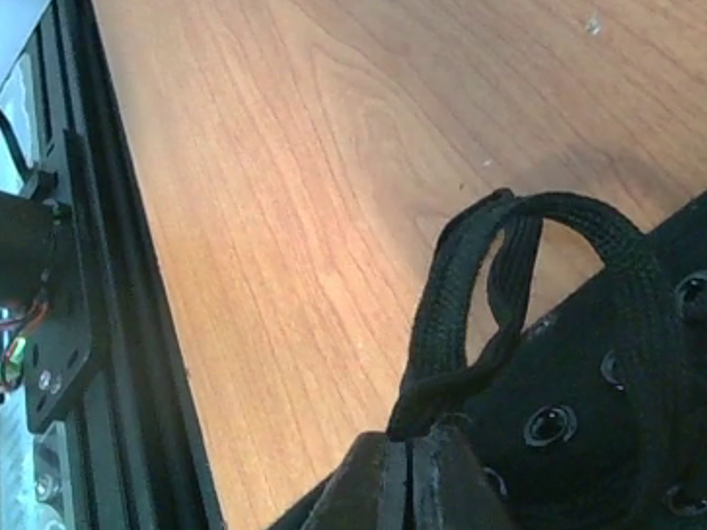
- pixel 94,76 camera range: 20.6 inches
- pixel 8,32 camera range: 25.9 inches
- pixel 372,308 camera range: 9.8 inches
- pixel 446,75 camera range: 9.8 inches
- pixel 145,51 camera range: 17.7 inches
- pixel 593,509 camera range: 4.7 inches
